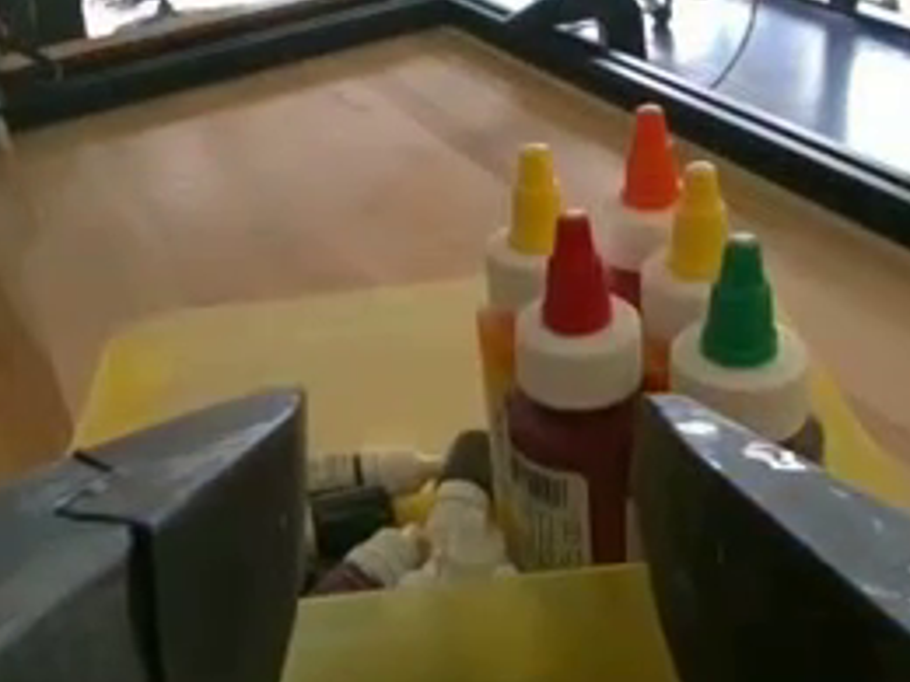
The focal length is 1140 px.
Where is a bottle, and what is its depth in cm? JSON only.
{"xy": [579, 334], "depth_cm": 24.3}
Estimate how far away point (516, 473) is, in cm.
26.0
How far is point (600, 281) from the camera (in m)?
0.243
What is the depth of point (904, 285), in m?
0.428
